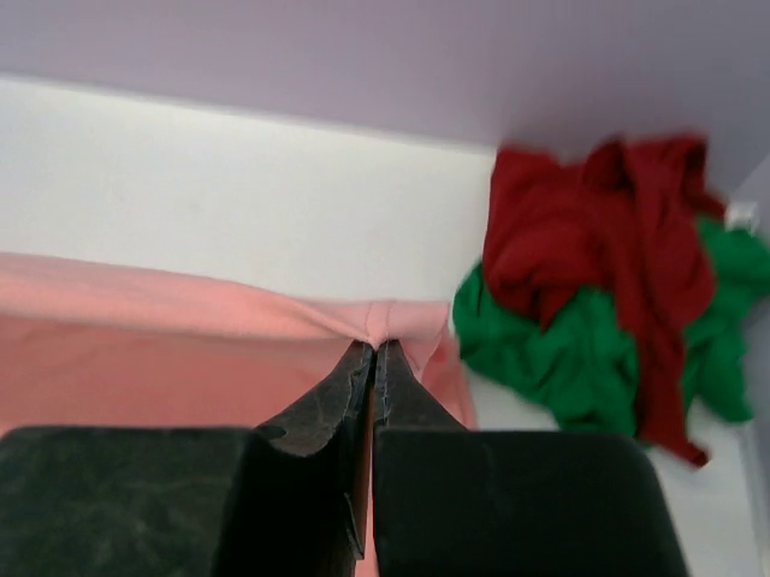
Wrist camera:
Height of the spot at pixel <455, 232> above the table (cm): 0.0
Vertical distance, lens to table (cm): 37.3
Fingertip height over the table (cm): 23.3
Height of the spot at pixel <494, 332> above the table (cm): 2.5
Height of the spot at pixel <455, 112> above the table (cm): 2.7
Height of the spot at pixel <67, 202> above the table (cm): 0.0
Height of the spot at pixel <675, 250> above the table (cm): 10.5
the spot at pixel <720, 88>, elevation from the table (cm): 10.1
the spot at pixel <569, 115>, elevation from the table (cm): 4.4
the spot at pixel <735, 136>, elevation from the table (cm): 5.4
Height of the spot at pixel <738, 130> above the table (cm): 6.1
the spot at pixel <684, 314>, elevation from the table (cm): 9.4
